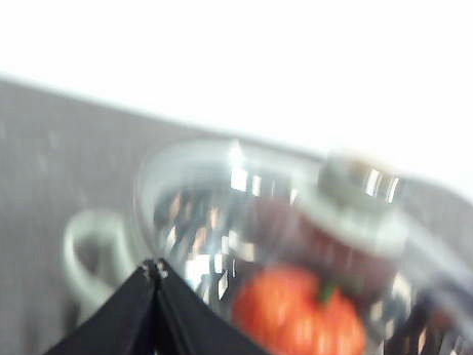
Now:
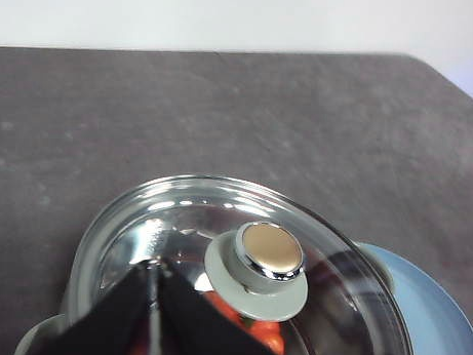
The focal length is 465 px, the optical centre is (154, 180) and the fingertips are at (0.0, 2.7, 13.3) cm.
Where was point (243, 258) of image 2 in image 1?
[341, 173]
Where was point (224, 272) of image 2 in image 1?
[316, 194]
